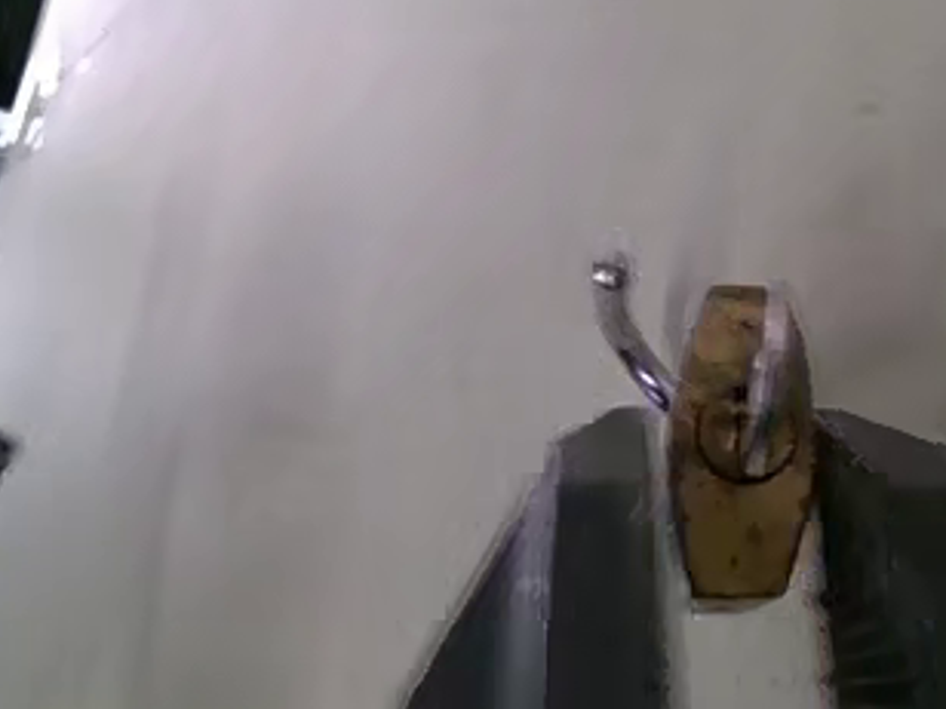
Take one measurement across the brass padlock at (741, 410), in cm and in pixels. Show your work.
Physical span ~ 1.2 cm
Edge pixels: (668, 435), (810, 387)
Span in the image = sqrt((810 - 668)**2 + (435 - 387)**2) = 150 px
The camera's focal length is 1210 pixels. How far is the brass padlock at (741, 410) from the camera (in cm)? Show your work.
Depth = focal length * physical span / span in the image = 1210 * 1.2 / 150 = 9.7 cm
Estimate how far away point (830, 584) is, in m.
0.08
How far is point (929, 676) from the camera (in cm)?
6.7
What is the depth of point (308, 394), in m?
0.24
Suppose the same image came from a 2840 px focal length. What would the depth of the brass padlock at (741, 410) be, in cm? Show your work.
Depth = focal length * physical span / span in the image = 2840 * 1.2 / 150 = 22.7 cm
